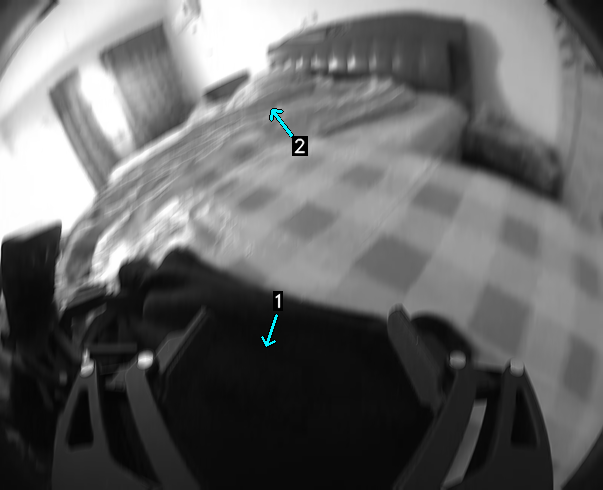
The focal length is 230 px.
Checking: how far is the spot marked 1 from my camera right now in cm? Roughly 12.5 centimeters
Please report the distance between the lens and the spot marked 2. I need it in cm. Roughly 99.8 centimeters
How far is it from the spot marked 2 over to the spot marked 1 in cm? Roughly 116.0 centimeters
